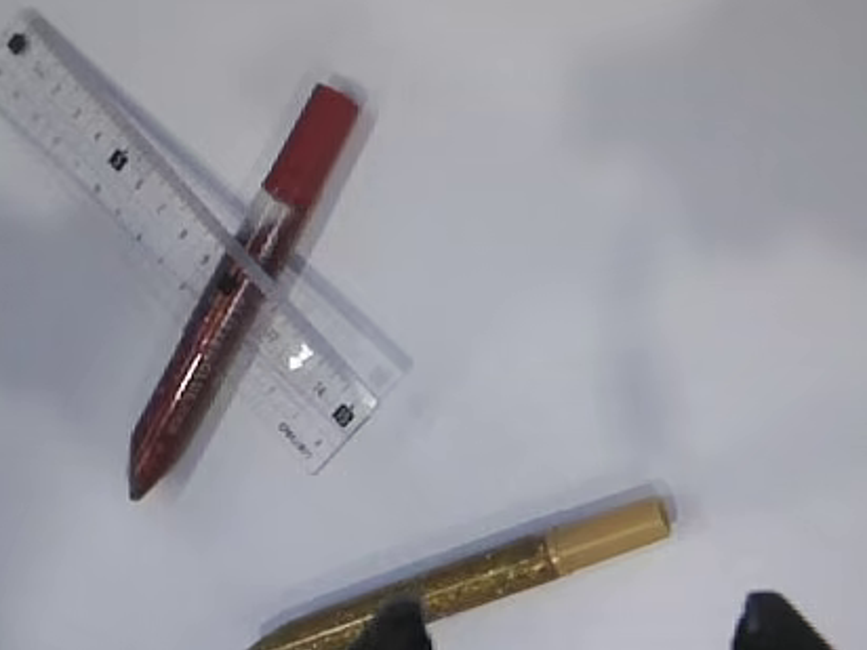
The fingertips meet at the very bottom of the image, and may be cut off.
Seen from the wrist camera, the ruler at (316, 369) is offset from the fingertips by 69 millimeters left.
Only counting the approach direction, the ruler is forward of the fingertip plane by 170 millimeters.
